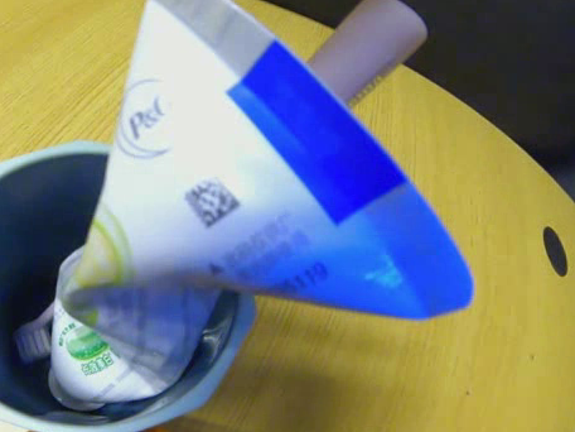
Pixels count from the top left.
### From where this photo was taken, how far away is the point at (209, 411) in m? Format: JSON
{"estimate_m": 0.15}

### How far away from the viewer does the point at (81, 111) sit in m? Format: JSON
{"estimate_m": 0.21}

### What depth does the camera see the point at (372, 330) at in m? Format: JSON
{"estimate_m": 0.20}

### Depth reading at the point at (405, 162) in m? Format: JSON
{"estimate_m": 0.29}

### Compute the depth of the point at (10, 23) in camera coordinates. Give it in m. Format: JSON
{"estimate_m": 0.24}

